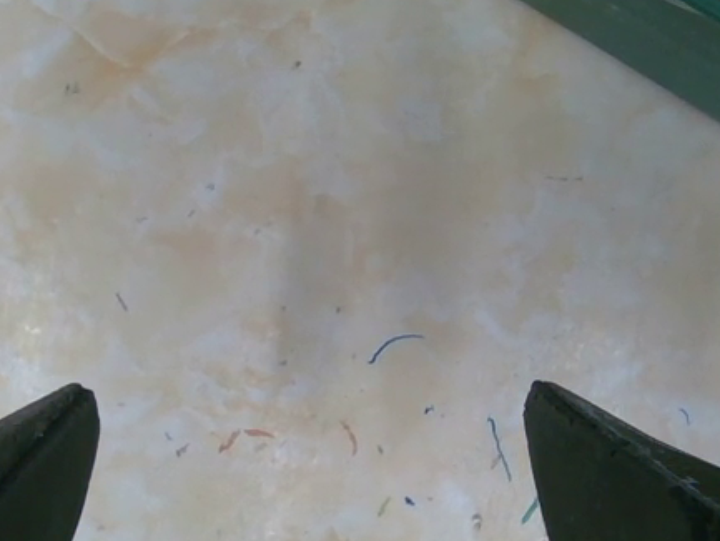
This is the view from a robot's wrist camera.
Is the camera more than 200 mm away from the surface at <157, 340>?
Yep.

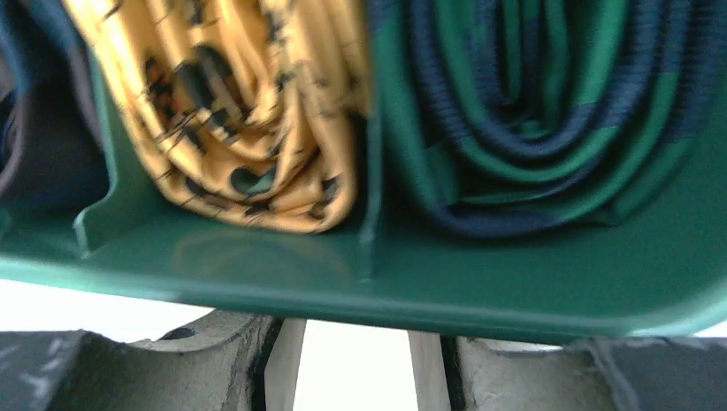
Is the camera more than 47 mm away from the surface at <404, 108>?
Yep.

